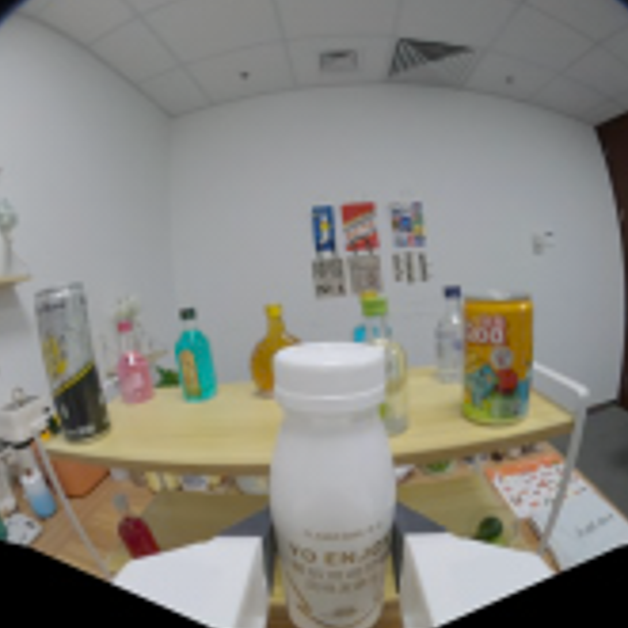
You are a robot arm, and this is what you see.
The spot at pixel 530,196 and the spot at pixel 549,359: distance (metres)? Digits only.
Answer:
1.20
How far off is the spot at pixel 275,245 from whoever took this picture (metres)? Digits only.
Answer:
2.04
Is distance camera to the spot at pixel 428,325 smaller than 3.8 metres?
Answer:
Yes
Could you estimate how far the spot at pixel 340,142 is from the camera (metres)? Digits only.
Answer:
1.95
Find the distance between the spot at pixel 393,161 and the camera. Report lengths in metres. Digits only.
Answer:
1.94
what's the real distance the spot at pixel 310,431 to the spot at pixel 393,161
Report lengths in metres. Digits only.
Answer:
2.17
